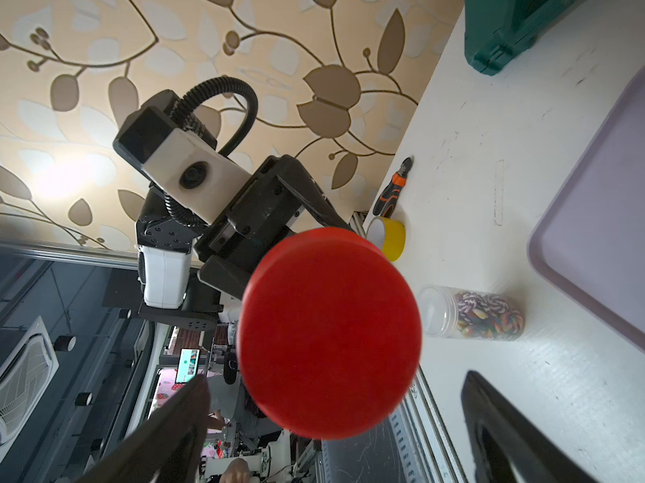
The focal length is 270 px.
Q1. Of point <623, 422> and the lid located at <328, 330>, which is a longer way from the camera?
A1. point <623, 422>

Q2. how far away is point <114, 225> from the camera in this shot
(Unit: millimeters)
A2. 767 mm

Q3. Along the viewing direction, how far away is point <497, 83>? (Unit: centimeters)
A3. 39.8 cm

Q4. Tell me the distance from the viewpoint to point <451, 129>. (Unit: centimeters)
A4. 48.0 cm

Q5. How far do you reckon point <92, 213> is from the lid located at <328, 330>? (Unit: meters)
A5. 0.898 m

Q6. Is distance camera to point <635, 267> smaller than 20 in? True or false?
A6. true

